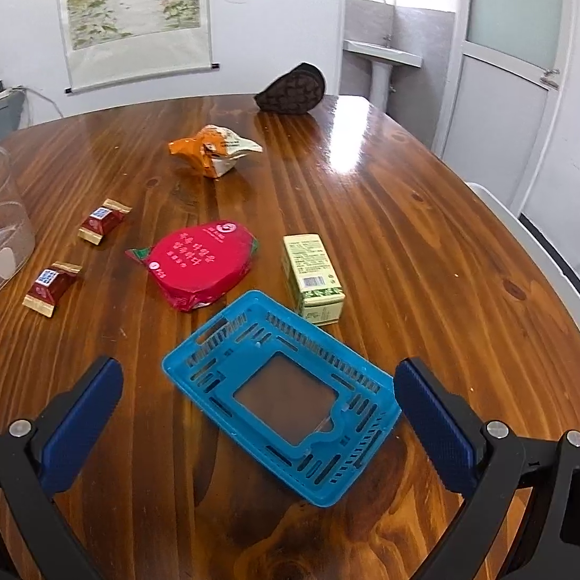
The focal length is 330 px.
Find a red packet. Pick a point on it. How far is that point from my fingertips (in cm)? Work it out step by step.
Where the fingertips would meet: at (260, 352), depth ~ 12.9 cm
Red packet: at (198, 262), depth ~ 26.0 cm
Ahead = object depth - fingertip depth = 26.0 - 12.9 = 13.1 cm
Right of the fingertips ~ -4.8 cm
Down from the fingertips ~ -3.6 cm
Straight-line distance = sqrt(ahead**2 + right**2 + down**2) = sqrt(13.1**2 + (-4.8)**2 + (-3.6)**2) = 14.4 cm
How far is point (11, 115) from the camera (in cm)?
117.9
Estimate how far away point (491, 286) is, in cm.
27.0
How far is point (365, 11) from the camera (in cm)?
192.2
